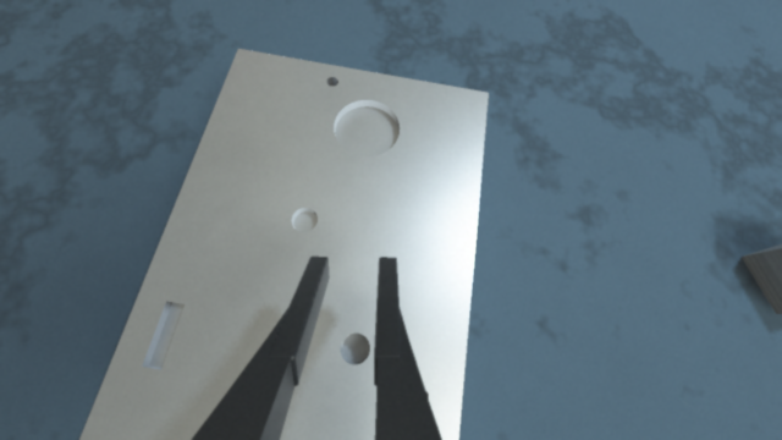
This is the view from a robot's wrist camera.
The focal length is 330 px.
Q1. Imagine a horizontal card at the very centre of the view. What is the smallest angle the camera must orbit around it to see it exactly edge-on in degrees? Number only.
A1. 71

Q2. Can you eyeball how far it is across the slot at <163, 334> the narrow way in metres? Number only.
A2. 0.008

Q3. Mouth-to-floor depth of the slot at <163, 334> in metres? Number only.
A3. 0.004

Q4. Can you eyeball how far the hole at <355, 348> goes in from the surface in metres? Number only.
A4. 0.014

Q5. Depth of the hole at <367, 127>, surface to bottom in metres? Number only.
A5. 0.005

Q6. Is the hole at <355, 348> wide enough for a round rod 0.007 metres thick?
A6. yes

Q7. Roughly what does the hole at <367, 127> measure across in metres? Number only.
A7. 0.033

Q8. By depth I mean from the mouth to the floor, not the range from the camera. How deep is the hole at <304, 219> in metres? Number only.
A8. 0.005

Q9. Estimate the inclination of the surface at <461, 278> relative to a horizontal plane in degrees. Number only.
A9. 0

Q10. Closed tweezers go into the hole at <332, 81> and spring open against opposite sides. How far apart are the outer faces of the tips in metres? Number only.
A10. 0.006

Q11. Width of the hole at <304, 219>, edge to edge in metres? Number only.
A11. 0.011

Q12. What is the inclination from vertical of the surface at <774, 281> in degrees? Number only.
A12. 0

